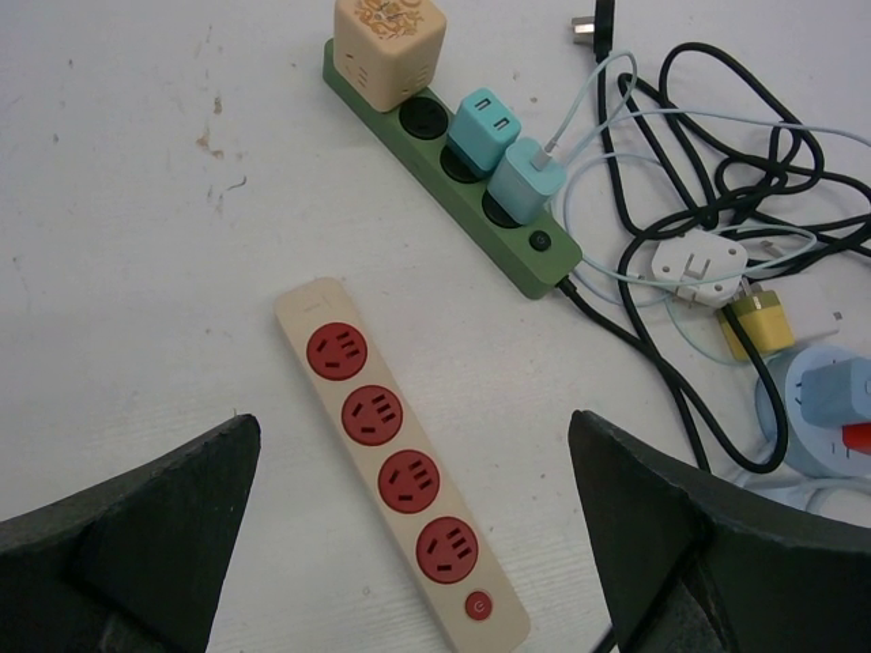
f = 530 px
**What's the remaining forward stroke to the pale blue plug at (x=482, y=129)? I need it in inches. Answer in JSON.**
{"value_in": 9.6}

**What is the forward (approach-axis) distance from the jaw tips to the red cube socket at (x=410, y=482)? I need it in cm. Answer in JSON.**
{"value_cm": 6.0}

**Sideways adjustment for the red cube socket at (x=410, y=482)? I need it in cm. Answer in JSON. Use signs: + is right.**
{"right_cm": -1.1}

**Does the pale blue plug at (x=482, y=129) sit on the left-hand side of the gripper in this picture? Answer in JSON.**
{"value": false}

